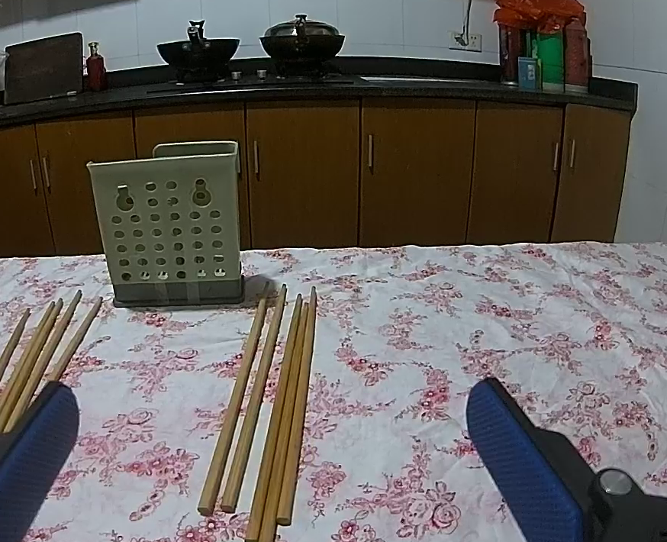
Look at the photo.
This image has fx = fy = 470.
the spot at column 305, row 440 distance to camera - 27.9 cm
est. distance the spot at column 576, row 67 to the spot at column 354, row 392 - 205.1 cm
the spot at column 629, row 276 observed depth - 50.7 cm
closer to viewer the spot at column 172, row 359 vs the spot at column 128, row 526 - The spot at column 128, row 526
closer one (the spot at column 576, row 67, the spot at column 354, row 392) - The spot at column 354, row 392
